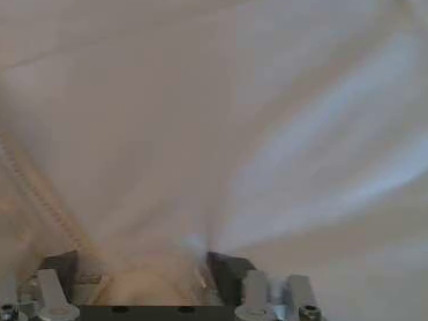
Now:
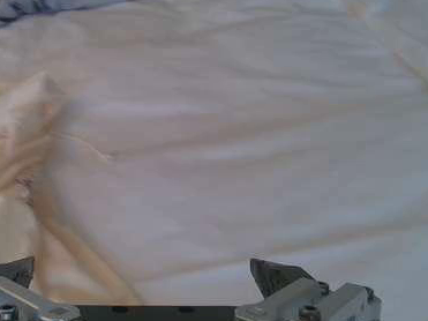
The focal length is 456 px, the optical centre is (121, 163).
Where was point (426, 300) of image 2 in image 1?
[240, 84]
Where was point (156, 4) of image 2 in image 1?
out of view
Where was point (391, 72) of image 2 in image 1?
out of view
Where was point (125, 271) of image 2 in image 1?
out of view
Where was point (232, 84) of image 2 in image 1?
out of view
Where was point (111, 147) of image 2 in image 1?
out of view
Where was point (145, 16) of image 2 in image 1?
out of view
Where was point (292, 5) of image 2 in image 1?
out of view
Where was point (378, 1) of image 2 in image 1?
out of view
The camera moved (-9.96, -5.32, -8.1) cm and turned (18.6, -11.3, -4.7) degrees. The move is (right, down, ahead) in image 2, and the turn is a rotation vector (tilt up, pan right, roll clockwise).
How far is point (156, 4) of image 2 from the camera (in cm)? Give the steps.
Match in image 1: out of view, so can't triangulate
Estimated depth ~ 95.9 cm
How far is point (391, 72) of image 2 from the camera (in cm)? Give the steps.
Match in image 1: out of view, so can't triangulate
Estimated depth ~ 55.5 cm
